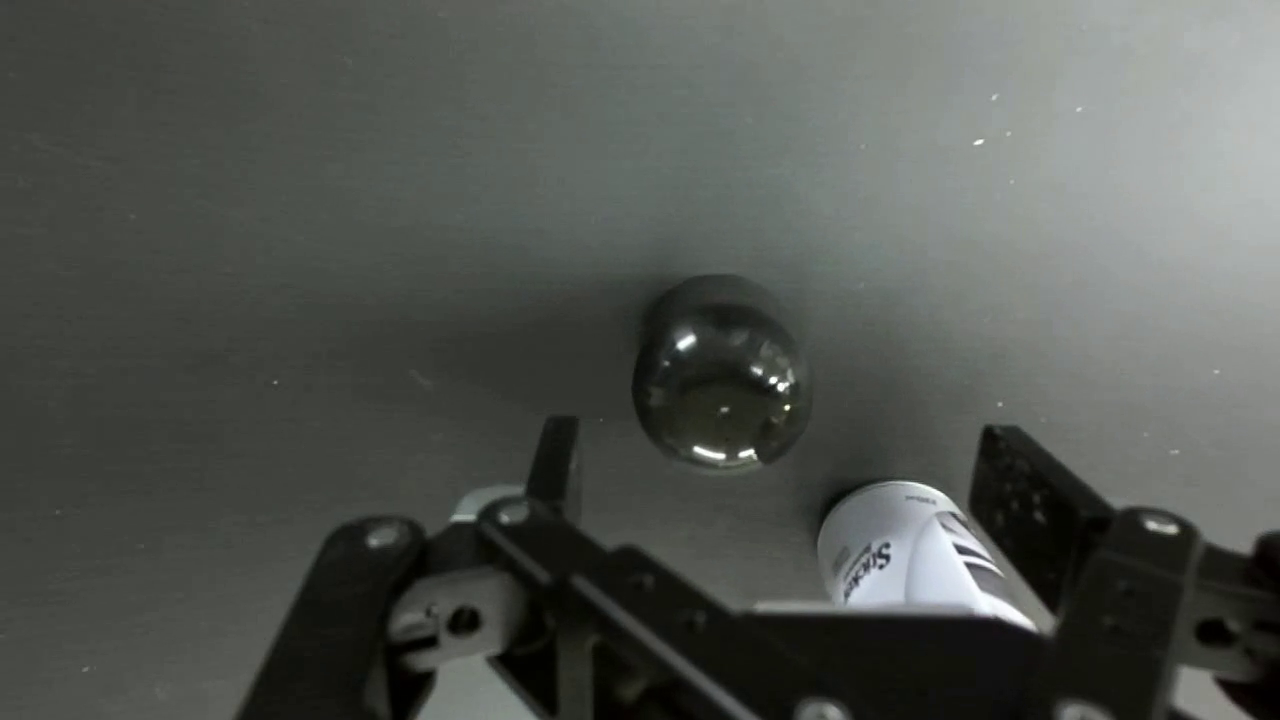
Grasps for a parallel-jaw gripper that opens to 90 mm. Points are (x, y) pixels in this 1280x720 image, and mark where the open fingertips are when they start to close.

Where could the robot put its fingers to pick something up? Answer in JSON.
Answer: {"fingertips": [[604, 380], [839, 355]]}

